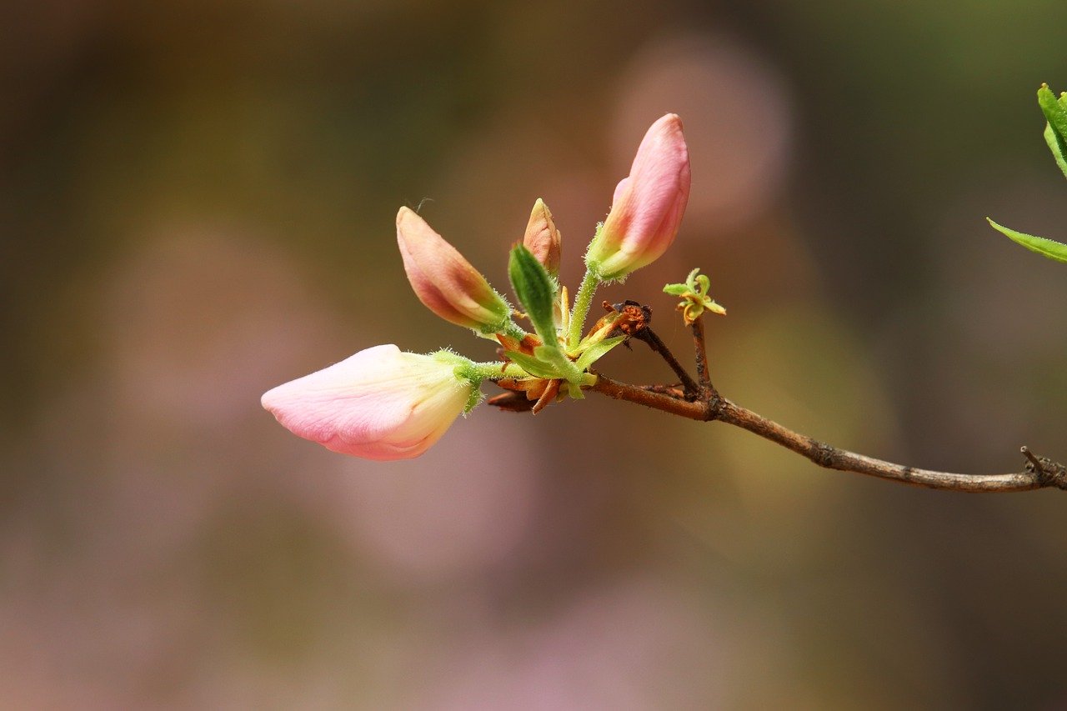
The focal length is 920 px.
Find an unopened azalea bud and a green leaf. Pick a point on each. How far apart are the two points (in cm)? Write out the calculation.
Unopened azalea bud: at (374, 403), depth ≈ 10.6 cm
Green leaf: at (534, 292), depth ≈ 9.7 cm
Offset across the image ≈ 2.2 cm
Depth offset = 10.6 − 9.7 = 0.9 cm
Distance = √(offset across the image² + depth offset²) = √(2.2² + 0.9²) = 2.4 cm
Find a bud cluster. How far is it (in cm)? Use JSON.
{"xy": [464, 297], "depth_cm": 10.5}
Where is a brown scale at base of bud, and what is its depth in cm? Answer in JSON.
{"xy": [526, 394], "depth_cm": 11.2}
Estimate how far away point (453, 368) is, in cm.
11.1
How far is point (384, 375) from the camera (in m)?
0.109
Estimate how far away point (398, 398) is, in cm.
10.8
